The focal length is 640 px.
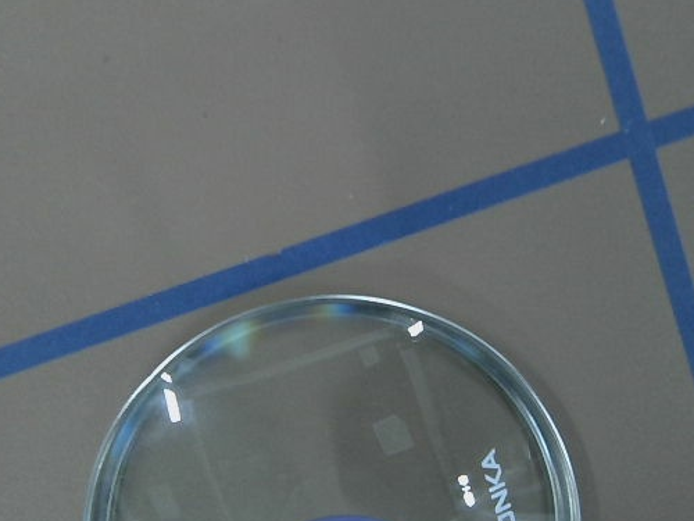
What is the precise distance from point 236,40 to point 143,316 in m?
0.10

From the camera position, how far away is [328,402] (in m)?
0.23

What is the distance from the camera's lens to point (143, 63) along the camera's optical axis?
221 mm

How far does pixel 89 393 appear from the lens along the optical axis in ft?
0.74

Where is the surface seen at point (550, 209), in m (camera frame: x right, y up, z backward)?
(0.072, 0.018, -0.229)

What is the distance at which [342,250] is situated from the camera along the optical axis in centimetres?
22.7

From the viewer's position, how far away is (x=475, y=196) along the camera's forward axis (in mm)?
228

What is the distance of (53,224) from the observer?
8.77 inches

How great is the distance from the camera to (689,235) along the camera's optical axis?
23.2 cm

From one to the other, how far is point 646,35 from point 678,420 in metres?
0.14

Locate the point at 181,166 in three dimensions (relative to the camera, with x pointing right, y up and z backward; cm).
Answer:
(-5.7, 3.2, -22.3)

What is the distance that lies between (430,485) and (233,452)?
0.07 meters

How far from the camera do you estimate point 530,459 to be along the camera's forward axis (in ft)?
0.76

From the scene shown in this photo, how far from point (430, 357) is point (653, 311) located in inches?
3.28

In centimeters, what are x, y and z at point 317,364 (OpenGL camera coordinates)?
(-1.1, -3.7, -22.9)

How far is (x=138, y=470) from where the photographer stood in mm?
227

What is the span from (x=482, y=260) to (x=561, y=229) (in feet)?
0.10

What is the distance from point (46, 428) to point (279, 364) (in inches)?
3.34
